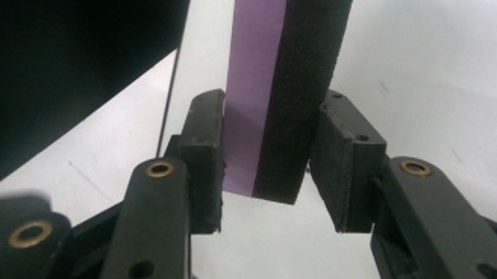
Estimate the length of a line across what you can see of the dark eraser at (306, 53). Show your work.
Actual size: about 1.5 cm
Edge pixels: (280, 46), (335, 61)
Apparent size = sqrt((335 - 280)^2 + (61 - 46)^2) = 57 px
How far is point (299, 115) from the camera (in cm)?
9.4
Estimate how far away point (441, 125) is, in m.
0.150
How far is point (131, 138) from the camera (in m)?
0.397
